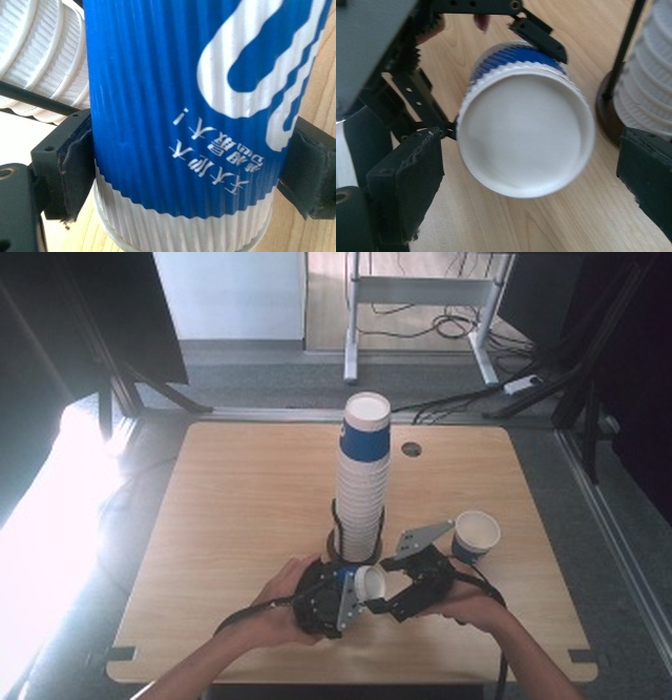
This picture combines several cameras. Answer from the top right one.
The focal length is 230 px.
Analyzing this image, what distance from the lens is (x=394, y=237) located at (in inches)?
2.46

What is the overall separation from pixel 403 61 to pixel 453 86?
145 mm

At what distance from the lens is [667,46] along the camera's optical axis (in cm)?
12.1

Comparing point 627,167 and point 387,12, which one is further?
point 627,167

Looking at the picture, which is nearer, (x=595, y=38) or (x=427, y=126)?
(x=427, y=126)

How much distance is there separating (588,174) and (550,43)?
0.384ft

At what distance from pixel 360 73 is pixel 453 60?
0.223 meters

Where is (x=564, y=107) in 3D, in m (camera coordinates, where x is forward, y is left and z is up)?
(0.104, -0.028, 0.008)

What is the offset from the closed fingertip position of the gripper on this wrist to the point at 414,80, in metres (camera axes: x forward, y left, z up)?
(0.019, 0.063, 0.032)

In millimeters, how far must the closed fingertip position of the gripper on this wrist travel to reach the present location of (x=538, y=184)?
24

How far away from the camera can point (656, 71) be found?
136 millimetres

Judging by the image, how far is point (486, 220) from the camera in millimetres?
192

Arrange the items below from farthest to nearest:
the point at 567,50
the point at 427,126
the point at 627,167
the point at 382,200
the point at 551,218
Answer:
the point at 567,50, the point at 551,218, the point at 427,126, the point at 627,167, the point at 382,200

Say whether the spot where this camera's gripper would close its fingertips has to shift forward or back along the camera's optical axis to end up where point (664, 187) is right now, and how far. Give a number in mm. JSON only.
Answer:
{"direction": "back", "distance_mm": 44}

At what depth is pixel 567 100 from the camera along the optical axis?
4.04 inches

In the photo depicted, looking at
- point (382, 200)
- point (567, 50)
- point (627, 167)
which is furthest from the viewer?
point (567, 50)

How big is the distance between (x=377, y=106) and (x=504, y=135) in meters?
0.079

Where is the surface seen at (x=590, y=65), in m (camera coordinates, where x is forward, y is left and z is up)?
(0.243, -0.094, 0.065)

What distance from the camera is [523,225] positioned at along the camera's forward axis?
0.184m

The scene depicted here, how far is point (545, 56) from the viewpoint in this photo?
0.129 metres

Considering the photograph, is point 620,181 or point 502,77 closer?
point 502,77

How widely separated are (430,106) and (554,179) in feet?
0.279

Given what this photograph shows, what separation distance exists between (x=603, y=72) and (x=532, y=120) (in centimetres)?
16.7

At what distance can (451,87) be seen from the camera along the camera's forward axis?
266 mm

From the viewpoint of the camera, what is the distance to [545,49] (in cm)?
13.2

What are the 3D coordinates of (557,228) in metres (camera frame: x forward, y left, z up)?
(0.178, -0.043, -0.081)

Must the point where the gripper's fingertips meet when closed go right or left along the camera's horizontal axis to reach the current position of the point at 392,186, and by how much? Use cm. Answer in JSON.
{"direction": "left", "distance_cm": 4.1}
